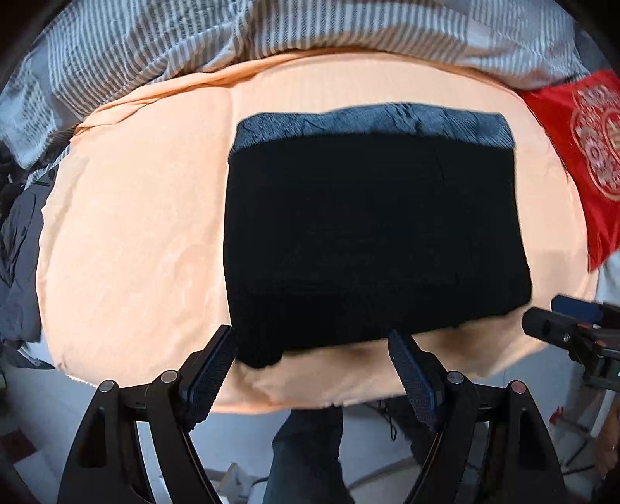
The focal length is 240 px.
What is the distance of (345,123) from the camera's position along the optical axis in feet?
0.529

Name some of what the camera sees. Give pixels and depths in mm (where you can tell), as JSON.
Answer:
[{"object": "striped grey duvet", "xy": [174, 43]}, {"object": "black pants", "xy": [372, 240], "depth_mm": 161}, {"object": "peach bed sheet", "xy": [136, 233], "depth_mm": 239}]

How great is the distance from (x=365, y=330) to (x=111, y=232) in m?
0.327

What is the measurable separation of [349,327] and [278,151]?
0.458ft

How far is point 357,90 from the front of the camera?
0.272 m

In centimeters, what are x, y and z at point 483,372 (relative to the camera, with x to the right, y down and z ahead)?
(23.5, 14.8, 24.0)

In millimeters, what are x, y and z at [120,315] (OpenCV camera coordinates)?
(-236, 64, 225)

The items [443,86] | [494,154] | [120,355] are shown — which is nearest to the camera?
[494,154]

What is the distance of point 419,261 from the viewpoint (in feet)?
0.523

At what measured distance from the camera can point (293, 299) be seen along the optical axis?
0.539 feet

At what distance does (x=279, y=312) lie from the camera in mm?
165

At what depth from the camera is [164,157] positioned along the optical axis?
259mm

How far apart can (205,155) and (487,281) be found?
0.338 meters

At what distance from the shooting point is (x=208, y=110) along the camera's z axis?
282 millimetres

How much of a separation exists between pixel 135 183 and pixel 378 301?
1.076ft

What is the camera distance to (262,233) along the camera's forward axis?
0.551 feet

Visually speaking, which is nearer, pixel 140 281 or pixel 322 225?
pixel 322 225

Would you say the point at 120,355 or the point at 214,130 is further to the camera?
the point at 214,130
